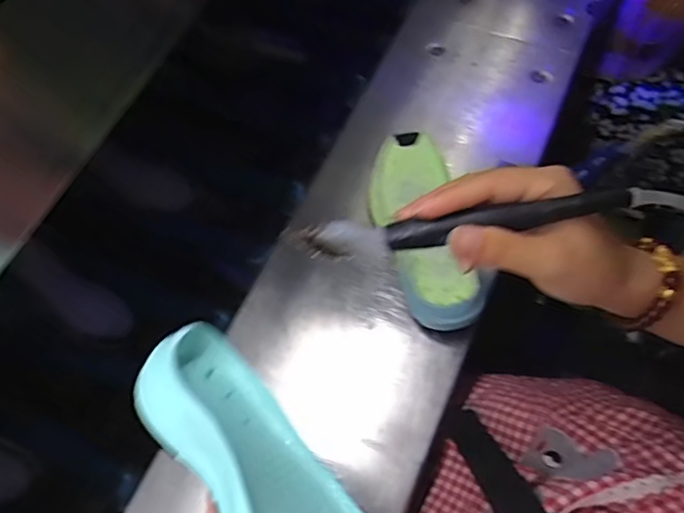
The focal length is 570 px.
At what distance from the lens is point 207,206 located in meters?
0.723

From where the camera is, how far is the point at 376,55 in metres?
0.815

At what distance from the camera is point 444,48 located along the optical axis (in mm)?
770

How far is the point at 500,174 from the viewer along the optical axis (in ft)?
0.958

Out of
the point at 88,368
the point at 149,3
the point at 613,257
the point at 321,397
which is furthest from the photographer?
the point at 149,3

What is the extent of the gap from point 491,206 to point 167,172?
20.44 inches

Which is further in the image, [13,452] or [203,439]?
[13,452]

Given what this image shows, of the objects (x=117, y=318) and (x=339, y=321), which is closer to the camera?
(x=339, y=321)

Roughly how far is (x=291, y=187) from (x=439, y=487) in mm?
397

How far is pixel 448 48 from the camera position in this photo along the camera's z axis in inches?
30.35

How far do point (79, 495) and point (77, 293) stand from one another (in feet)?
0.720

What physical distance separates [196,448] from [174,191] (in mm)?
469

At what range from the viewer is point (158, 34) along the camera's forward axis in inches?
27.46

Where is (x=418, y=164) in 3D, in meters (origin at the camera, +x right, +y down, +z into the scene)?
(0.088, -0.105, 0.652)

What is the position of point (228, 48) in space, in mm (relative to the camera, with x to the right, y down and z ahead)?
(-155, -283, 778)

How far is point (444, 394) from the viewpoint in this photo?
0.559m

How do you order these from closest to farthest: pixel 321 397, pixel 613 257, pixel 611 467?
pixel 613 257 → pixel 611 467 → pixel 321 397

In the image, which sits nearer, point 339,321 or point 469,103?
point 339,321

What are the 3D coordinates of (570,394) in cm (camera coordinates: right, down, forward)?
(21.7, 13.1, 54.1)

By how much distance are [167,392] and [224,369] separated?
0.160ft

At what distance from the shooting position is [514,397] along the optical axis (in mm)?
570

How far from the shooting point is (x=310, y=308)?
626mm

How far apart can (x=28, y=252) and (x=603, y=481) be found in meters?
0.616
